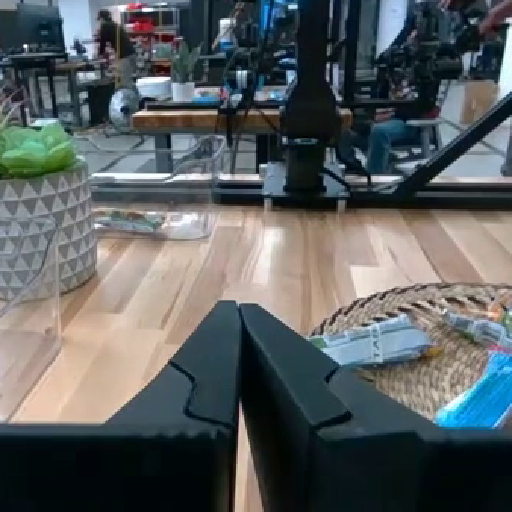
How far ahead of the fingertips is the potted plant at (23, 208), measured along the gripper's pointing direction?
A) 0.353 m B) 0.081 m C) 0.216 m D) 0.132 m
A

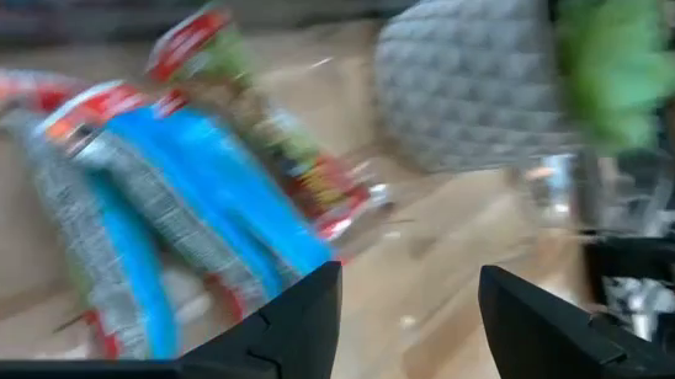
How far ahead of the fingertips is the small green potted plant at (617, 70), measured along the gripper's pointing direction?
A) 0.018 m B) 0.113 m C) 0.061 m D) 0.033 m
B

